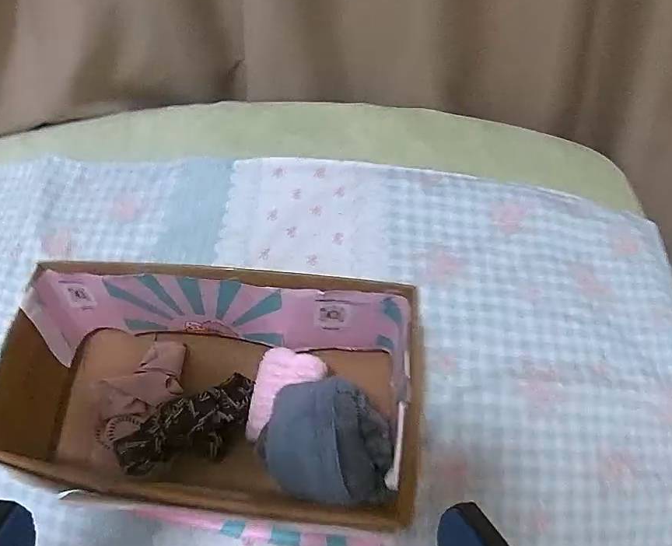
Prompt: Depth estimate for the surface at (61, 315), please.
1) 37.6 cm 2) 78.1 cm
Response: 1)

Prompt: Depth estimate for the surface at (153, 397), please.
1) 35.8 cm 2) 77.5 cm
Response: 1)

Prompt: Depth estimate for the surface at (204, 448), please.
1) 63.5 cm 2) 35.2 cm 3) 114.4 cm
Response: 2)

